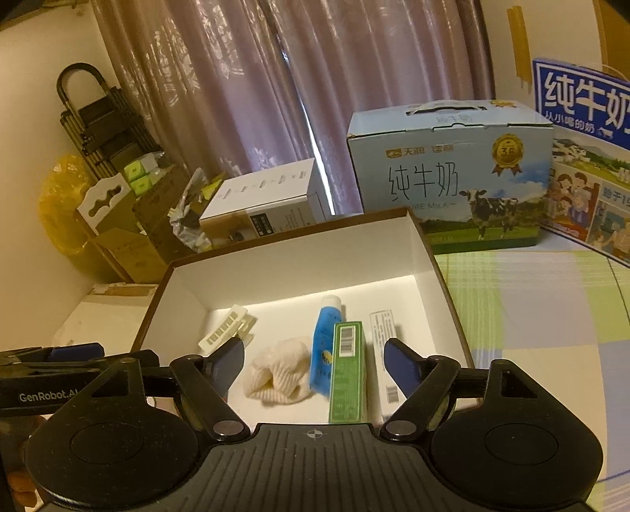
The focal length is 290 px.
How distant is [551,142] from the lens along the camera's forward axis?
25.2cm

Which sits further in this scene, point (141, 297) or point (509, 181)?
point (141, 297)

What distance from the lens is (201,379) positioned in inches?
3.13

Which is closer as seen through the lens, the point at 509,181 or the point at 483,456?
the point at 483,456

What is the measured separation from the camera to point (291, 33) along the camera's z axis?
0.924 metres

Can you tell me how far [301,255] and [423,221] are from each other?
6.84 inches

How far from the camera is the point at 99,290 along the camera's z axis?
4.069 ft

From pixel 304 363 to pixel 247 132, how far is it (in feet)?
4.457

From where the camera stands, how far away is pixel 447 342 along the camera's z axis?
252 mm

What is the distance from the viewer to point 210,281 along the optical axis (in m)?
0.418

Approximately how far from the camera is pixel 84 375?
0.111 m

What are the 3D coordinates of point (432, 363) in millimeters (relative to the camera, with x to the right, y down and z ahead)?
(40, 31, 91)

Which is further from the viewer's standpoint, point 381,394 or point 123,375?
point 381,394

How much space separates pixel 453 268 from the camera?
1.294 feet

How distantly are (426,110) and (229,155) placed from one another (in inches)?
53.27

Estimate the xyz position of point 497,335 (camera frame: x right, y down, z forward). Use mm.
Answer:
(219, 75, 301)

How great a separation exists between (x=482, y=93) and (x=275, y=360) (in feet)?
4.035

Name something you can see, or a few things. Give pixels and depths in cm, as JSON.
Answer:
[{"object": "checked cloth", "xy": [532, 315], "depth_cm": 29.9}, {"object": "white carton", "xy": [382, 328], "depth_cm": 31.5}, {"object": "sock", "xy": [280, 374], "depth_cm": 29.9}]
